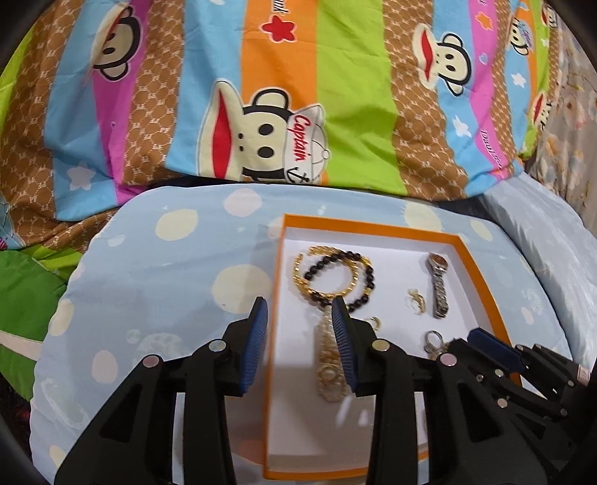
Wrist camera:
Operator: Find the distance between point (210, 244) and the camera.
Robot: ~21.5 centimeters
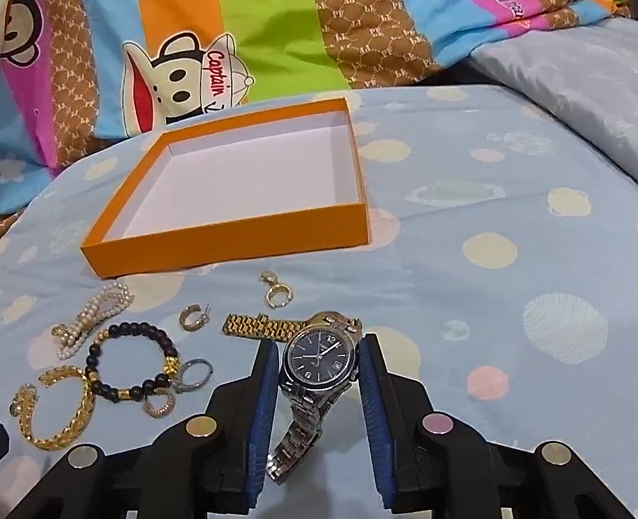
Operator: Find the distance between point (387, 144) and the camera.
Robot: ~35.6 centimeters
